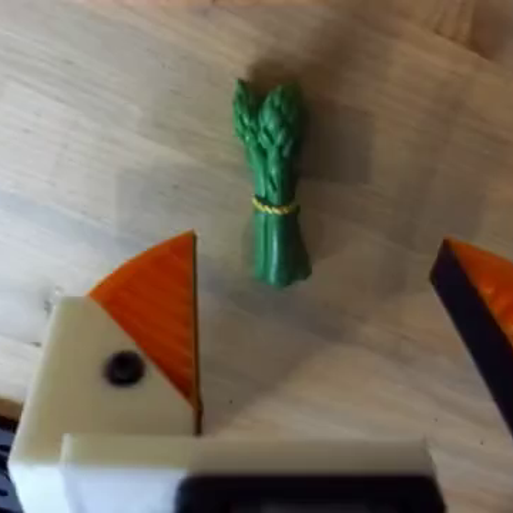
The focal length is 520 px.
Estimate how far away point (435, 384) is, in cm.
29.3
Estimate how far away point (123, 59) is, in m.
0.24
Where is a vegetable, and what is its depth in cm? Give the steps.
Pixel: (271, 183)
Edges: (267, 92), (276, 287)
Apparent span = √((276 - 267)² + (287 - 92)²) = 195 px
True span ≈ 9.0 cm
Depth = focal length × true span / apparent span = 520 × 9.0 / 195 = 24.0 cm
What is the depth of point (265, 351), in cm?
28.9
